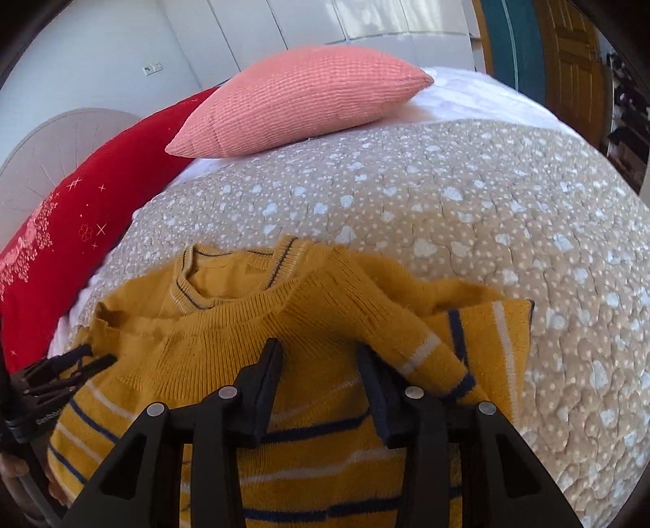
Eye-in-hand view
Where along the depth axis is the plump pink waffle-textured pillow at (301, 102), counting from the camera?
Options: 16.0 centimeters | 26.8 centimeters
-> 26.8 centimeters
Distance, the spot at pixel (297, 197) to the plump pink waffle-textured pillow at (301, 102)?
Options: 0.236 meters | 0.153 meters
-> 0.153 meters
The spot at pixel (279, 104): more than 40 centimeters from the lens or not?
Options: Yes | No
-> No
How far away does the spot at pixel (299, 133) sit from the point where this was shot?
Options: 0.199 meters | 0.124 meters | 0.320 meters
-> 0.320 meters
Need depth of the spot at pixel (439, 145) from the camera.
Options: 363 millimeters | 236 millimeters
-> 236 millimeters
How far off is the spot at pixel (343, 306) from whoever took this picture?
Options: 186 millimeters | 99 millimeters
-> 99 millimeters
